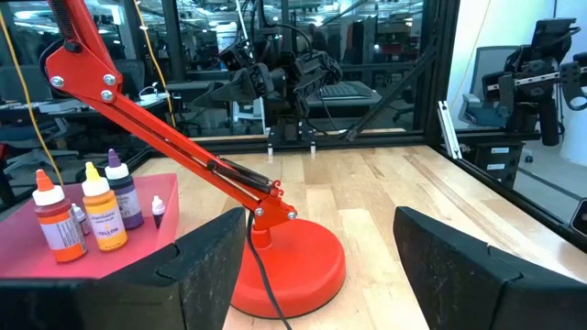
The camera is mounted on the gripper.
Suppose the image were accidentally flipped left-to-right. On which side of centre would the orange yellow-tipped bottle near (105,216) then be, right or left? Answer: right
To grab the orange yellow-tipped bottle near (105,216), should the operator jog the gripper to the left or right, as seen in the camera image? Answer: left
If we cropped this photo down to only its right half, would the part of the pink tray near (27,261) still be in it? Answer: no
